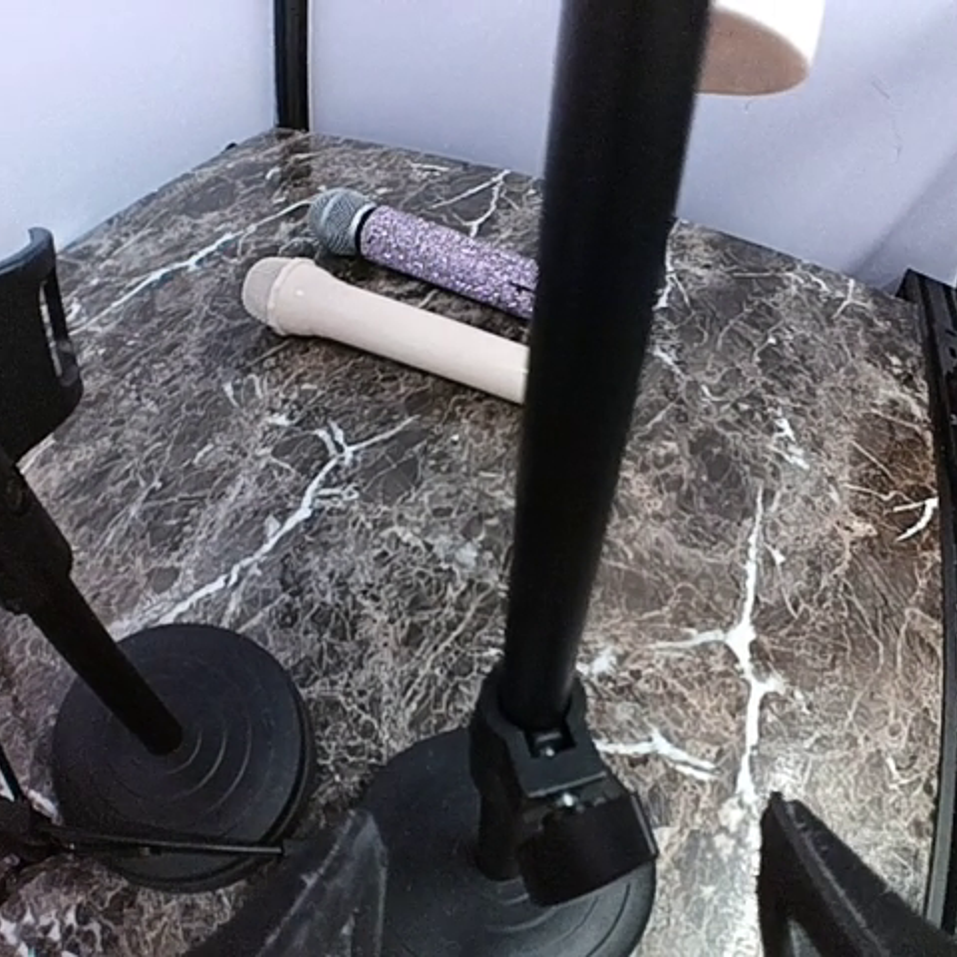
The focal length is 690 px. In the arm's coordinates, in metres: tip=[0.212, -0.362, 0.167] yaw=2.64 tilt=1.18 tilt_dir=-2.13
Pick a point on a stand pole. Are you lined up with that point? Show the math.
Stand pole: at (631, 58)
Spot straight below the gripper: (567, 848)
Error right in the picture ≈ -0.009 m (measured in the arm's xy plane; from this camera angle, the point appears right of the landing spot)
Error up in the picture ≈ 0.028 m
Picture right, in the arm's axes = (cos(yaw), sin(yaw)) = (cos(2.64), sin(2.64)) = (-0.877, 0.481)
Picture up, in the arm's axes = (-sin(yaw), cos(yaw)) = (-0.481, -0.877)
Move = error right * picture right + error up * picture up = -0.009 * (-0.877, 0.481) + 0.028 * (-0.481, -0.877) = (-0.006, -0.029) m
Goal = tip + move = (0.212, -0.362) + (-0.006, -0.029) = (0.206, -0.391) m
Distance to move = sqrt((-0.006)^2 + (-0.029)^2) = 0.030 m
Lined up (within 0.02 m)? 0.030 >= 0.02, so no
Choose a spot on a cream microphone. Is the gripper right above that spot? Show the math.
Cream microphone: at (294, 298)
Spot straight below the gripper: (567, 848)
Error right in the picture ≈ -0.144 m
Error up in the picture ≈ 0.316 m
Picture right, in the arm's axes = (cos(yaw), sin(yaw)) = (cos(2.64), sin(2.64)) = (-0.877, 0.481)
Picture up, in the arm's axes = (-sin(yaw), cos(yaw)) = (-0.481, -0.877)
Move = error right * picture right + error up * picture up = -0.144 * (-0.877, 0.481) + 0.316 * (-0.481, -0.877) = (-0.026, -0.346) m
Goal = tip + move = (0.212, -0.362) + (-0.026, -0.346) = (0.186, -0.708) m
Distance to move = sqrt((-0.026)^2 + (-0.346)^2) = 0.347 m
Lined up (within 0.02 m)? 0.347 >= 0.02, so no
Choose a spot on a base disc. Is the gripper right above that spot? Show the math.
Base disc: at (236, 782)
Spot straight below the gripper: (567, 848)
Error right in the picture ≈ -0.100 m
Error up in the picture ≈ 0.043 m
Picture right, in the arm's axes = (cos(yaw), sin(yaw)) = (cos(2.64), sin(2.64)) = (-0.877, 0.481)
Picture up, in the arm's axes = (-sin(yaw), cos(yaw)) = (-0.481, -0.877)
Move = error right * picture right + error up * picture up = -0.100 * (-0.877, 0.481) + 0.043 * (-0.481, -0.877) = (0.067, -0.086) m
Goal = tip + move = (0.212, -0.362) + (0.067, -0.086) = (0.279, -0.448) m
Distance to move = sqrt(0.067^2 + (-0.086)^2) = 0.109 m
Lined up (within 0.02 m)? 0.109 >= 0.02, so no
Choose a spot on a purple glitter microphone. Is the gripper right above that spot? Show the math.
Purple glitter microphone: at (351, 224)
Spot straight below the gripper: (567, 848)
Error right in the picture ≈ -0.131 m
Error up in the picture ≈ 0.413 m
Picture right, in the arm's axes = (cos(yaw), sin(yaw)) = (cos(2.64), sin(2.64)) = (-0.877, 0.481)
Picture up, in the arm's axes = (-sin(yaw), cos(yaw)) = (-0.481, -0.877)
Move = error right * picture right + error up * picture up = -0.131 * (-0.877, 0.481) + 0.413 * (-0.481, -0.877) = (-0.084, -0.425) m
Goal = tip + move = (0.212, -0.362) + (-0.084, -0.425) = (0.128, -0.787) m
Distance to move = sqrt((-0.084)^2 + (-0.425)^2) = 0.433 m
Lined up (within 0.02 m)? 0.433 >= 0.02, so no
